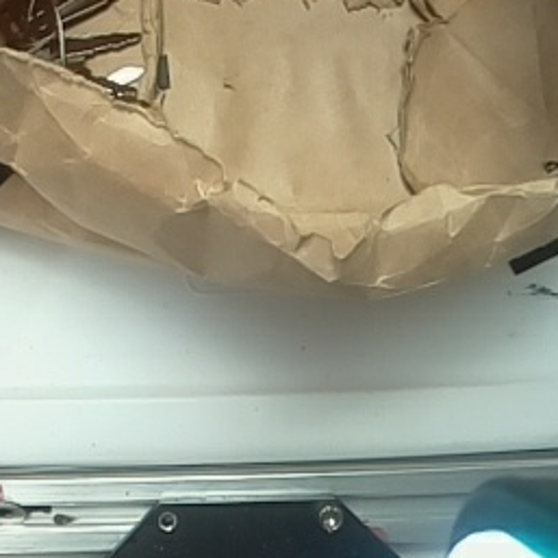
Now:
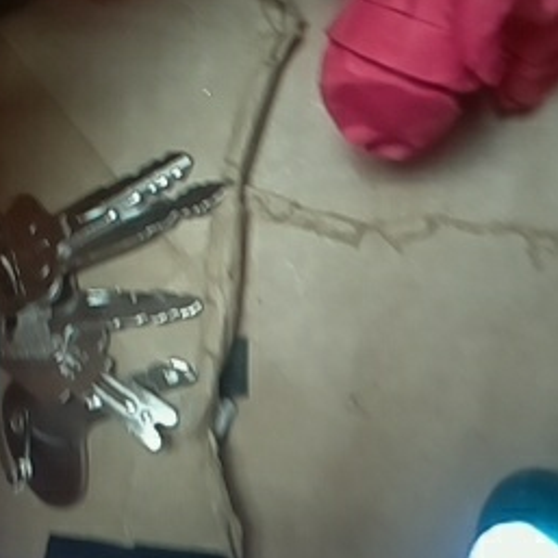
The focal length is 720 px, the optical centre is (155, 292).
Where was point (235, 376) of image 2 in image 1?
[163, 75]
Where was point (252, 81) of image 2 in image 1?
out of view
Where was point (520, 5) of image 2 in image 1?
out of view
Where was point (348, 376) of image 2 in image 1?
[223, 70]
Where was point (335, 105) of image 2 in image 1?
out of view
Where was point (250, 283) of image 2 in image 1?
[165, 27]
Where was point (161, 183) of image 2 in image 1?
out of view
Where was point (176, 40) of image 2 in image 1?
out of view
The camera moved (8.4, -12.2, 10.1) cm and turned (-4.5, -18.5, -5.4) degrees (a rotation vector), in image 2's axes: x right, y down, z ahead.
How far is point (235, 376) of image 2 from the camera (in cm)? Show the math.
In image 1: (163, 75)
Lens distortion: small
Without the rotation = (163, 75) rotated by (4.5, 18.5, 5.4) degrees = (434, 9)
Disparity in y = 9 - 376 = -367 px
Pixels from centre = 9 - 292 = -283 px
Depth = (focal length * move down - pixels from centre * move ahead) / disparity = (720 * (-12.2) - (-283) * 10.1) / (-367) = (-8784 - (-2858.3)) / (-367) = -5925.7 / (-367) = 16.1 cm
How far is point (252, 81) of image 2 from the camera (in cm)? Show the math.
In image 1: out of view, so can't triangulate
Estimated depth ≈ 16.2 cm
